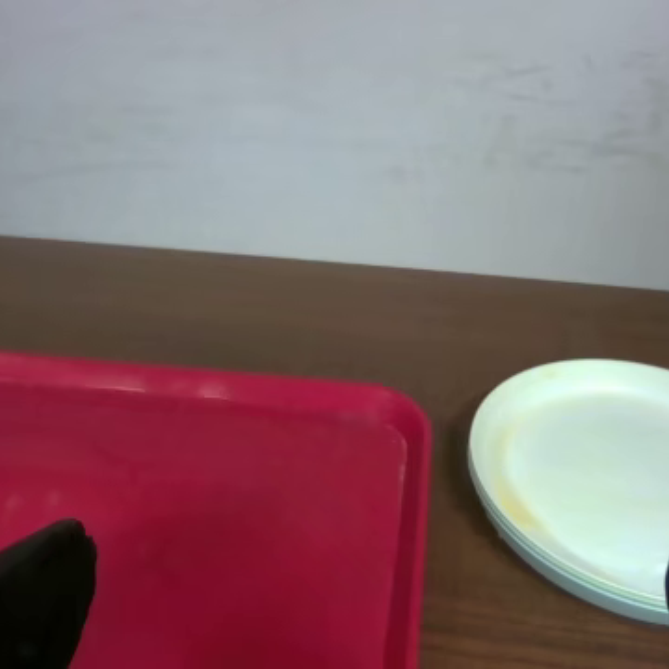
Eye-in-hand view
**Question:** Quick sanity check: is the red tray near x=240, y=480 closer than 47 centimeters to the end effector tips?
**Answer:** yes

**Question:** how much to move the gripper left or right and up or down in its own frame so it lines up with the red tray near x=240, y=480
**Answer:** 8.1 centimeters left; 15.1 centimeters down

